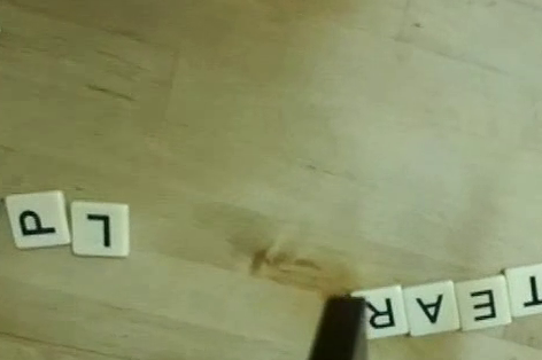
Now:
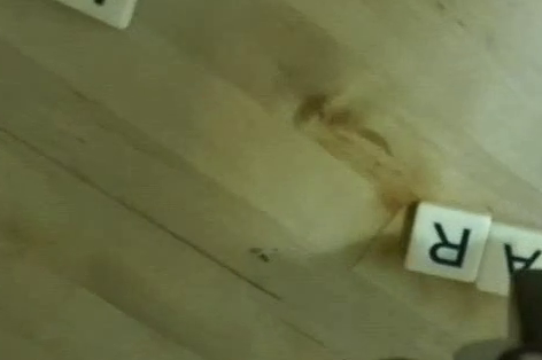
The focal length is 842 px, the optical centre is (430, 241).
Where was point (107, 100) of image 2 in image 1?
[132, 303]
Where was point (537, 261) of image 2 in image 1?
[443, 302]
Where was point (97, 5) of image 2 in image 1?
[107, 247]
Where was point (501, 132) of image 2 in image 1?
[383, 228]
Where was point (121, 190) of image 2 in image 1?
[160, 359]
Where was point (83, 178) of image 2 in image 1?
out of view
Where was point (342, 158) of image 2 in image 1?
[291, 283]
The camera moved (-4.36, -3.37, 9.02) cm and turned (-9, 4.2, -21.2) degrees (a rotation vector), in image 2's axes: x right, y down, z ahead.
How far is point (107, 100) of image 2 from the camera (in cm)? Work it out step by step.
Same point in image 1: (132, 303)
Lens distortion: small
Corrected for the turn = (132, 303) rotated by (9, -4.2, 21.2) degrees = (80, 45)
Shift in y = 45 − 100 = -55 px
Pixels from centre = 45 − 241 = -196 px
Depth = (focal length × move down − pixels from centre × move ahead) / shift = (842 × (-3.37) − (-196) × 9.02) / (-55) = (-2837.54 − (-1767.92)) / (-55) = -1069.62 / (-55) = 19.4 cm
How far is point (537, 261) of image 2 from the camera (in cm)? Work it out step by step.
Same point in image 1: (443, 302)
Lens distortion: small
Corrected for the turn = (443, 302) rotated by (9, -4.2, 21.2) degrees = (384, 162)
Shift in x = 384 − 537 = -153 px
Pixels from centre = 384 − 430 = -46 px
Depth = (focal length × move right − pixels from centre × move ahead) / shift = (842 × (-4.36) − (-46) × 9.02) / (-153) = (-3671.12 − (-414.92)) / (-153) = -3256.2 / (-153) = 21.3 cm
